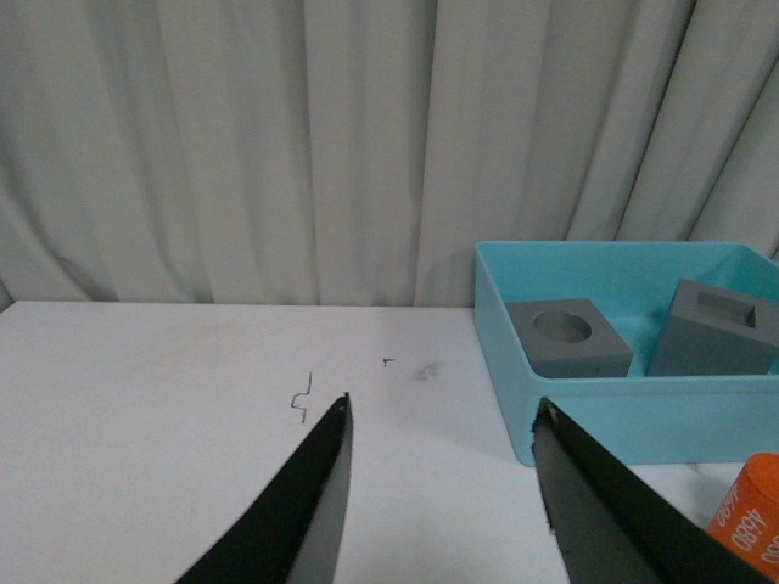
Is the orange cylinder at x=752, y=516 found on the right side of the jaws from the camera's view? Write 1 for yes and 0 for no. 1
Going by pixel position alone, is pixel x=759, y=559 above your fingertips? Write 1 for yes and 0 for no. 0
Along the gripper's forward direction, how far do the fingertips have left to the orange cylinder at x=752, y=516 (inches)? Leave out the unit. 4.5
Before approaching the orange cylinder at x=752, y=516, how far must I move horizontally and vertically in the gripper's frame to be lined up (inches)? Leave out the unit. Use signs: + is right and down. (8.5, 7.7)
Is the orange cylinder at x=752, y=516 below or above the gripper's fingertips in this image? below
